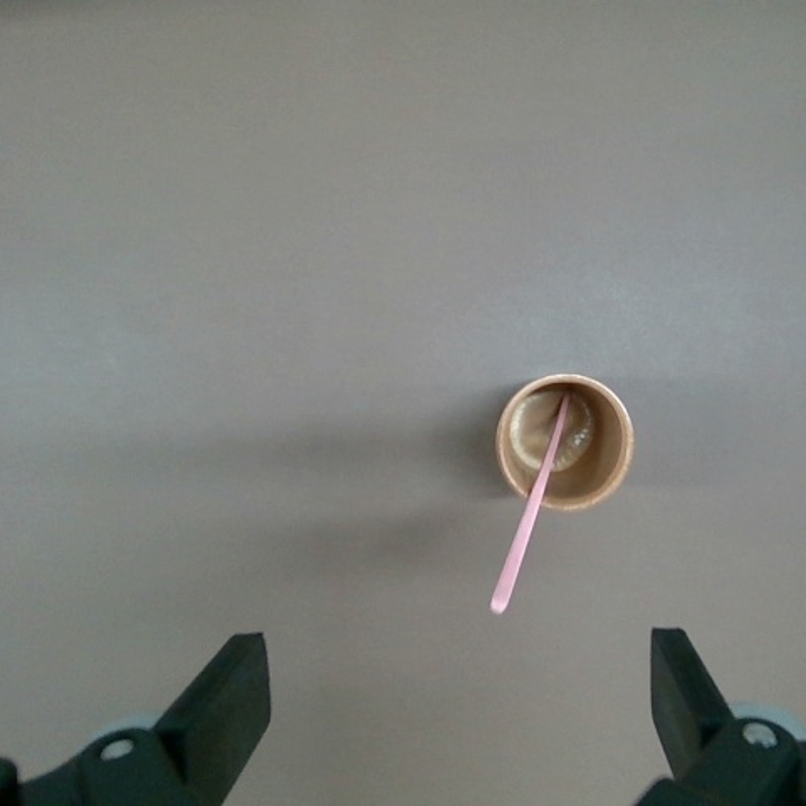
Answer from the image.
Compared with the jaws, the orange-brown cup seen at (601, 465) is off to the right.
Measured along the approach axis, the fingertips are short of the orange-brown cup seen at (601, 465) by 257 mm.
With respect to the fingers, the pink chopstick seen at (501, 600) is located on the right.
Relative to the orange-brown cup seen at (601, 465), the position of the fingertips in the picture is lower.
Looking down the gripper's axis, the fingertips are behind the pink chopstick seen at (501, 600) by 185 mm.
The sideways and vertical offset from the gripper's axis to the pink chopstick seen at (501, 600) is 12 mm right and 69 mm down.
